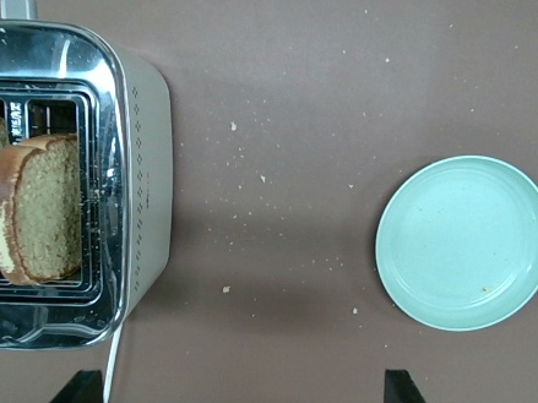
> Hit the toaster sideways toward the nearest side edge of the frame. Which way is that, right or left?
left
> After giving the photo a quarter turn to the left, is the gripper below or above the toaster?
above
